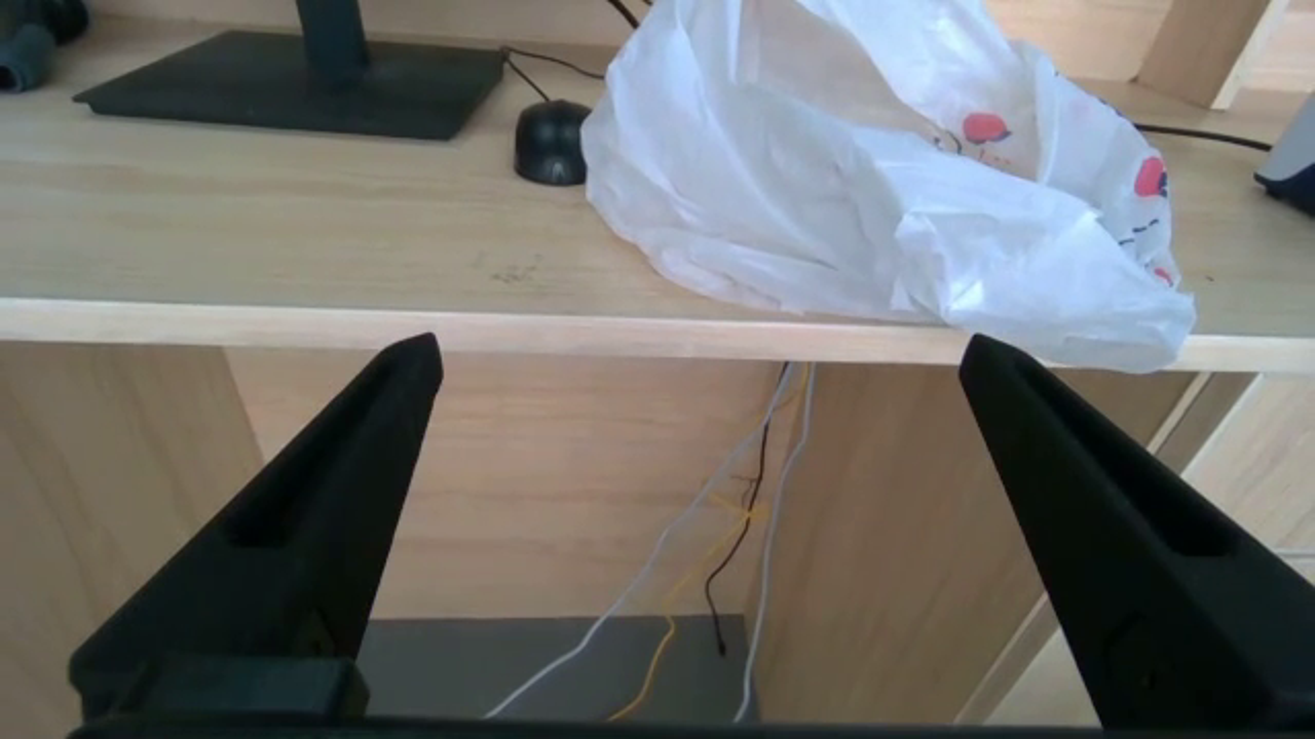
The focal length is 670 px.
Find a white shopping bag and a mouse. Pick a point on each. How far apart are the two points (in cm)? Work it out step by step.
White shopping bag: at (884, 167), depth ~ 19.8 cm
Mouse: at (549, 140), depth ~ 35.8 cm
Difference in the image plane ~ 14.0 cm
Depth difference = 35.8 - 19.8 = 16.0 cm
Total distance = sqrt(difference in the image plane**2 + depth difference**2) = sqrt(14.0**2 + 16.0**2) = 21.3 cm
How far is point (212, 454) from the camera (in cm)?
76.1
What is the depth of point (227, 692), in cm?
6.1
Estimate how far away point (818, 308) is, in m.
0.267
